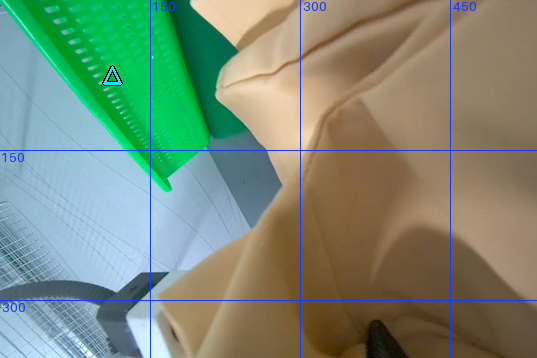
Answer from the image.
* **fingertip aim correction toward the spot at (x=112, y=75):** 15.6 cm left / 7.8 cm up.
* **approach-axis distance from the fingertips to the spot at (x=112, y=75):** 16.7 cm.
